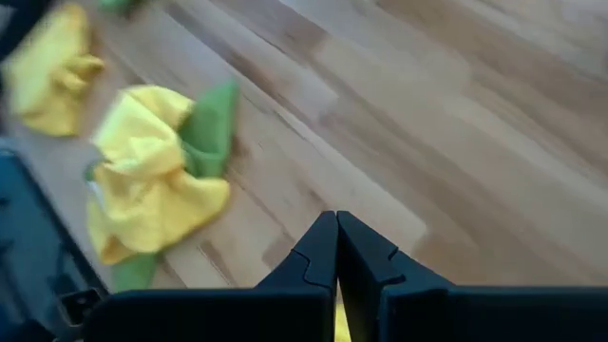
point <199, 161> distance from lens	13in
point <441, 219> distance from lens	10in
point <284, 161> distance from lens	12in
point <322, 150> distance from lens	12in
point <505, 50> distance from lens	10in
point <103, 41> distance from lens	18in
